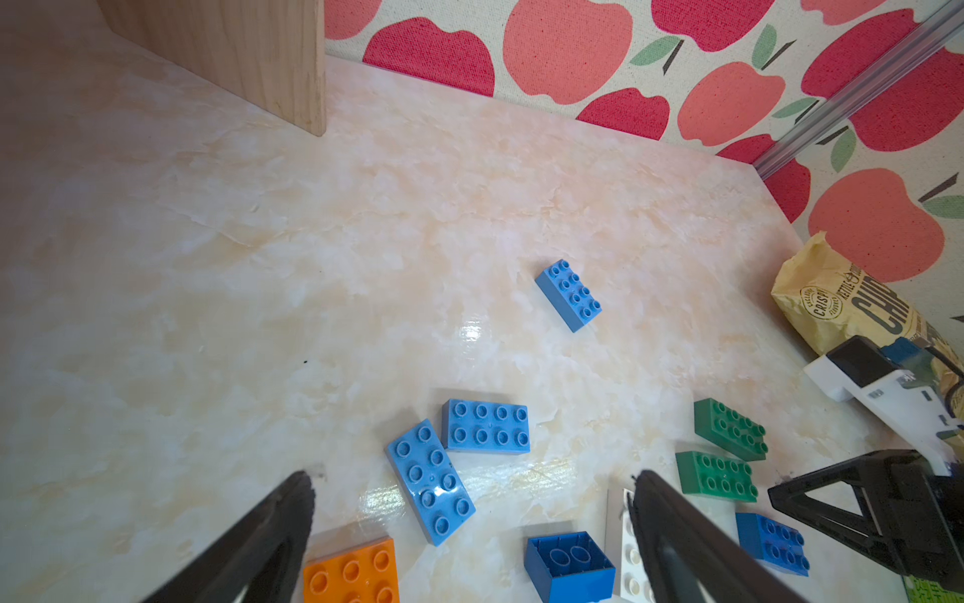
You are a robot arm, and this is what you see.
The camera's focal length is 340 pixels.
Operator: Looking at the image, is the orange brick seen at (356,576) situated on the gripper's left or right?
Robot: left
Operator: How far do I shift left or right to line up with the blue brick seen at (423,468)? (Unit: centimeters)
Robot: 3.5 centimeters left
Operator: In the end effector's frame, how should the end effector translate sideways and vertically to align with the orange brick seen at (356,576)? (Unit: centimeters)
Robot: 6.6 centimeters left, 12.4 centimeters down
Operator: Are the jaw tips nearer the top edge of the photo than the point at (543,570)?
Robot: yes
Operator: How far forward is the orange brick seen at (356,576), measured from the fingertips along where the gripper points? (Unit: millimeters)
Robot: ~37 millimeters
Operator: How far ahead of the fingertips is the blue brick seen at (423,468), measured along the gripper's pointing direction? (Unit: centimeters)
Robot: ~8.7 centimeters
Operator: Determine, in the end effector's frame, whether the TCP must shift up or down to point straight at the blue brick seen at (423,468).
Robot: down
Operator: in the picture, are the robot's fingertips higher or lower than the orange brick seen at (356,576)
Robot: higher
